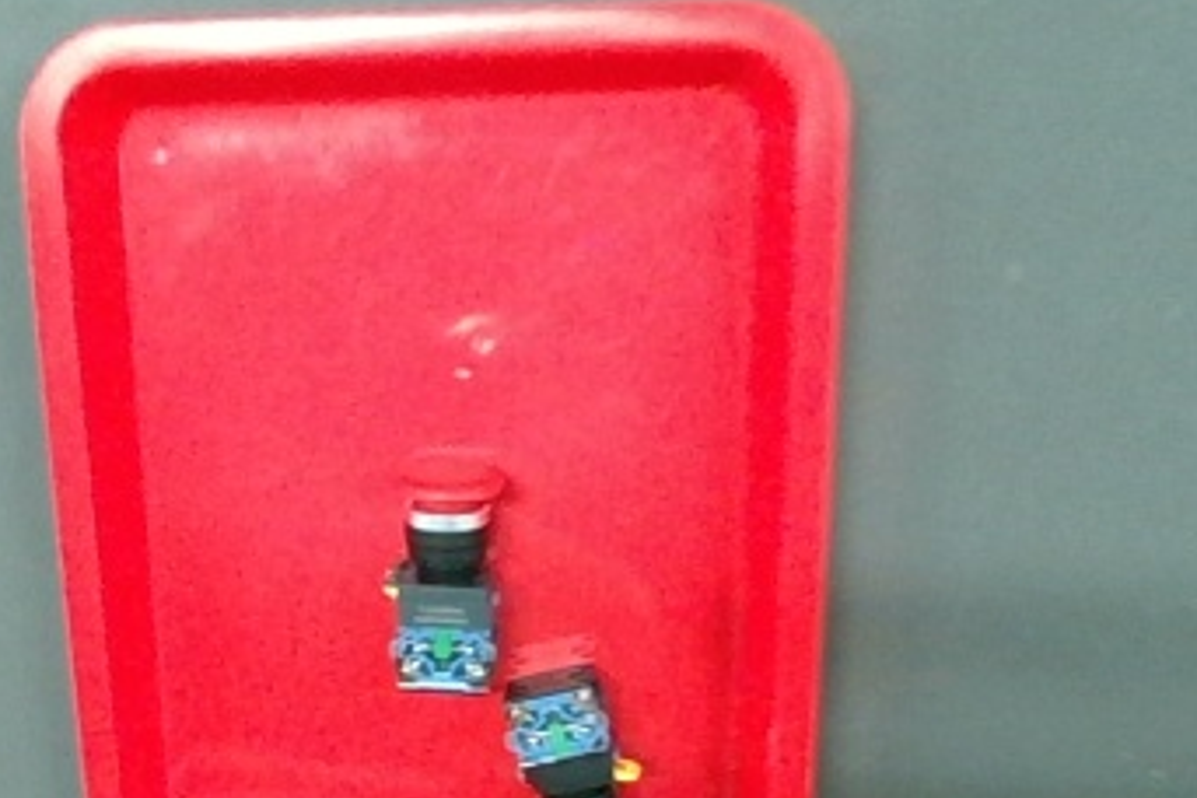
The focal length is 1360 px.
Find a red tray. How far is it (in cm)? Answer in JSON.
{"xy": [218, 446], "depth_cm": 49.3}
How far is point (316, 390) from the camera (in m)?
0.483
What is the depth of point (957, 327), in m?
0.453
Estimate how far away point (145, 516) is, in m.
0.504
